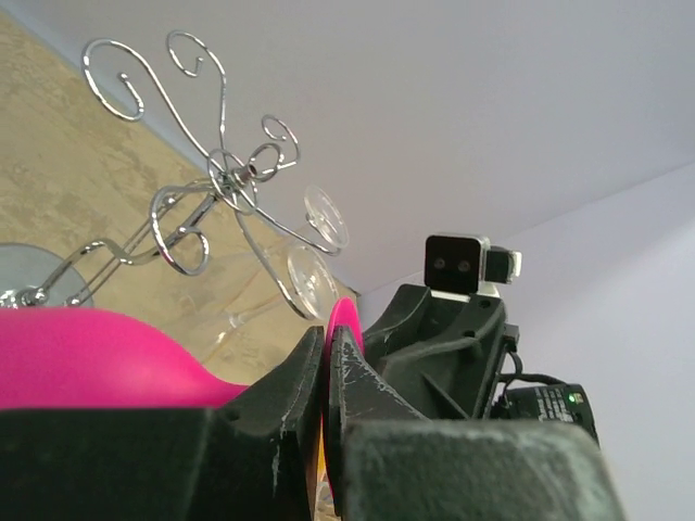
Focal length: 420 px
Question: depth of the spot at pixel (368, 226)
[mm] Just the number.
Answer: 1045

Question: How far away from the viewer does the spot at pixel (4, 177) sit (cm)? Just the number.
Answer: 49.8

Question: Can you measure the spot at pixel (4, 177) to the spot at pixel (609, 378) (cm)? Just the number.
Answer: 105.2

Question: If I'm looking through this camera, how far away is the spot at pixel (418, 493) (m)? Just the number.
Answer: 0.030

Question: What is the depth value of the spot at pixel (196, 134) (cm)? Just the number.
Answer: 79.9

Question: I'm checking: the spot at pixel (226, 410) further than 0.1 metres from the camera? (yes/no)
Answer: no

